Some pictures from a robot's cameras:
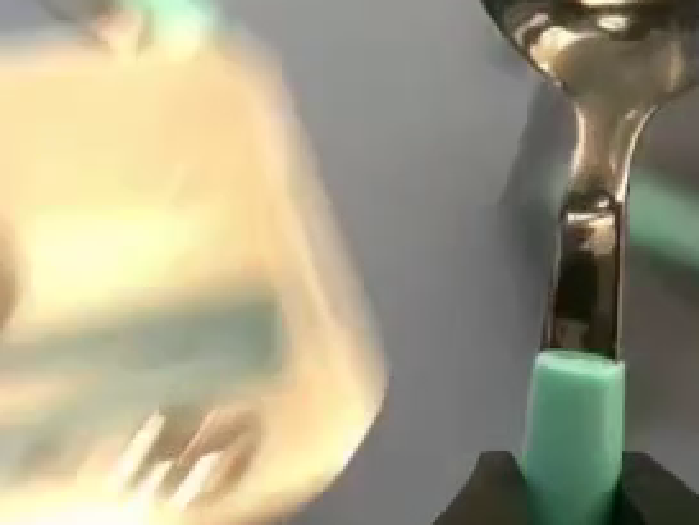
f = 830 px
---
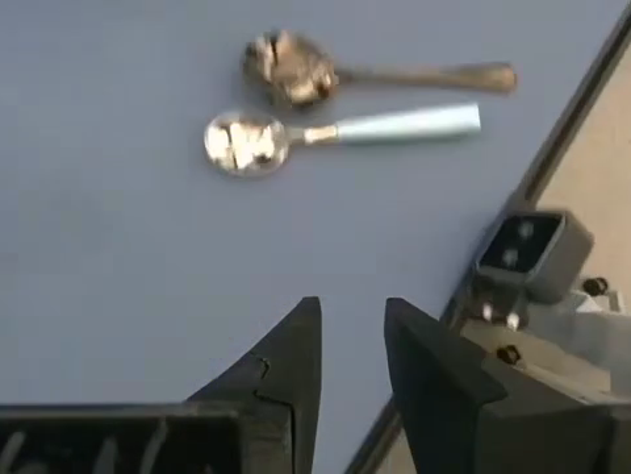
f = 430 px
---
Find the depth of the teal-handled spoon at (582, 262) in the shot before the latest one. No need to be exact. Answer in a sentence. The distance between the camera and the teal-handled spoon at (582, 262) in the shot before the latest one comes out to 97 millimetres.
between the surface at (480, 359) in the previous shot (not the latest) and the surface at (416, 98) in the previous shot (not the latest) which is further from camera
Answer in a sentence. Between the surface at (480, 359) in the previous shot (not the latest) and the surface at (416, 98) in the previous shot (not the latest), the greater distance from the camera belongs to the surface at (416, 98) in the previous shot (not the latest).
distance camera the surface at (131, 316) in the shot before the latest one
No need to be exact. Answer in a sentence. From the lens, the surface at (131, 316) in the shot before the latest one is about 300 millimetres away.
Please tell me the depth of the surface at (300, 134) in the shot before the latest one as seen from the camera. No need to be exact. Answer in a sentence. From the look of it, the surface at (300, 134) in the shot before the latest one is 350 millimetres from the camera.
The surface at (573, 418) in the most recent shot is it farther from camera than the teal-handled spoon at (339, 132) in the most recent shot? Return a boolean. False
